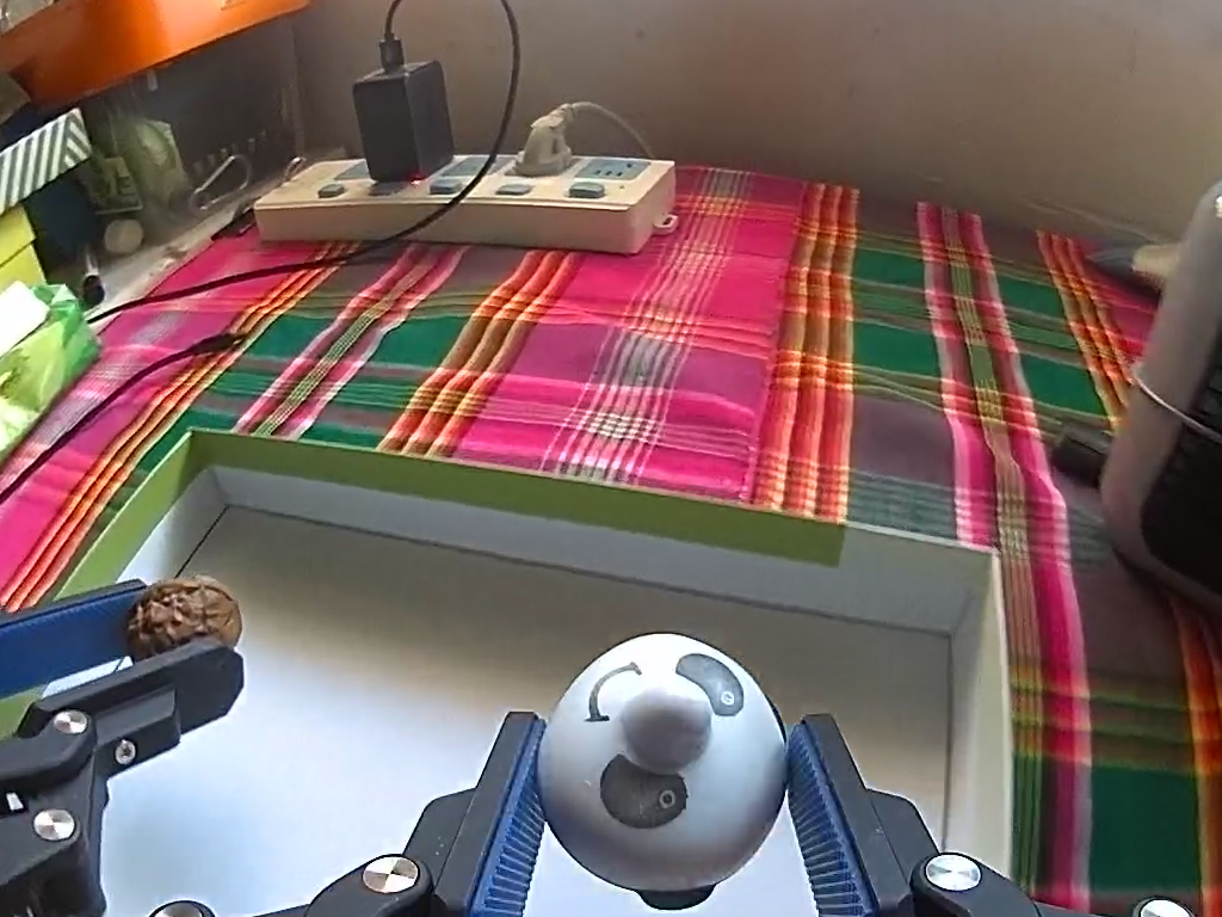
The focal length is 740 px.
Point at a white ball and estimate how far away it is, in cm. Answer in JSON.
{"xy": [664, 748], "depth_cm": 10.4}
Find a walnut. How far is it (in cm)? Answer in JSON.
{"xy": [173, 613], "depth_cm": 13.6}
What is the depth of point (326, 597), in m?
0.199
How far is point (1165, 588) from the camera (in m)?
0.197
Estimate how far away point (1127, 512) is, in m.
0.189
